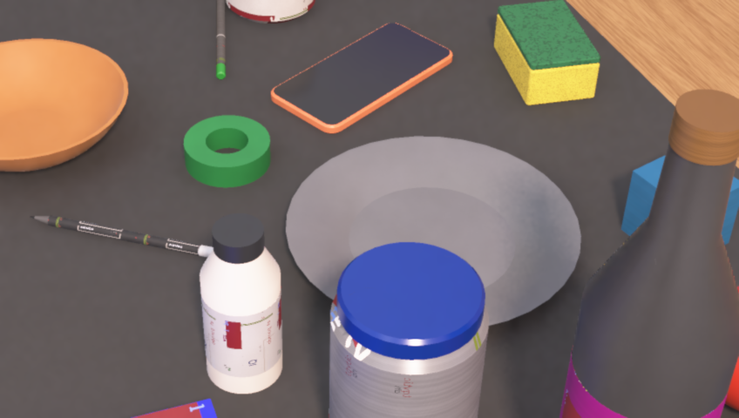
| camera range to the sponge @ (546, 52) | 103 cm |
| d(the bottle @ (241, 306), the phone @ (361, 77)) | 35 cm |
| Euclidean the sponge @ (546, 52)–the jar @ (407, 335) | 44 cm |
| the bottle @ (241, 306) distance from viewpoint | 75 cm |
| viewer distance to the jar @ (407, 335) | 66 cm |
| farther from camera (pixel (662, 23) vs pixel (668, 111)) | Pixel (662, 23) |
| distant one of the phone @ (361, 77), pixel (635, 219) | The phone @ (361, 77) |
